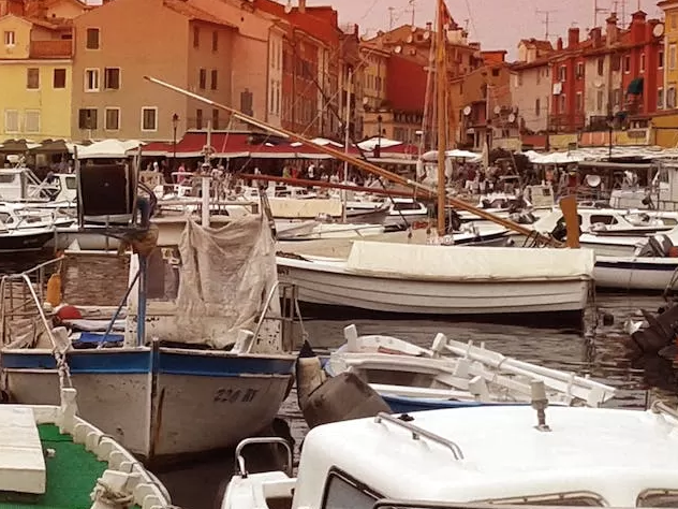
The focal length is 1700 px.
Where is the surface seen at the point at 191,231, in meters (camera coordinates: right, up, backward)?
(-1.76, 0.27, -20.27)

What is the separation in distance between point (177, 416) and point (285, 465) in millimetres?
1339

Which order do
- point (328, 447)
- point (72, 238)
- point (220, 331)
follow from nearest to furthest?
point (328, 447)
point (220, 331)
point (72, 238)

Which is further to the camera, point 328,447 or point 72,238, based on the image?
point 72,238

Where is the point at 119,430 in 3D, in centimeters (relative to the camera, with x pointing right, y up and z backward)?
(-232, -185, -1793)

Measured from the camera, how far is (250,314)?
796 inches

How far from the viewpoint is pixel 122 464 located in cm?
1169

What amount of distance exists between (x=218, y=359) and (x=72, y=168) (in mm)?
61246

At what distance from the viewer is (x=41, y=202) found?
60.1 m

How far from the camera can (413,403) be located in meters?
18.0

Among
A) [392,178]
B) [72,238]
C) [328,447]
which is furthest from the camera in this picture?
[72,238]

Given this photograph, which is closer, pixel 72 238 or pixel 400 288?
pixel 400 288

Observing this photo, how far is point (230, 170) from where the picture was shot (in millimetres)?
78201

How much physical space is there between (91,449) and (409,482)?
4122 mm

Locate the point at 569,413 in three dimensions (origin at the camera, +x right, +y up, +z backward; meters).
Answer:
(1.44, -1.00, -11.14)

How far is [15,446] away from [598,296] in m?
31.2

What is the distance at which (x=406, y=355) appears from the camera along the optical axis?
2045 centimetres

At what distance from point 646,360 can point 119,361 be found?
592 inches

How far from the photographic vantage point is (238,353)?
60.0ft

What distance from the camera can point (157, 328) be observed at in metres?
20.5

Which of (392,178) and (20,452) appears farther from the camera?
(392,178)

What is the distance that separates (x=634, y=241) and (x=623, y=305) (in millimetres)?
5772

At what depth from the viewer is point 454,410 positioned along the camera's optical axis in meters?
11.2
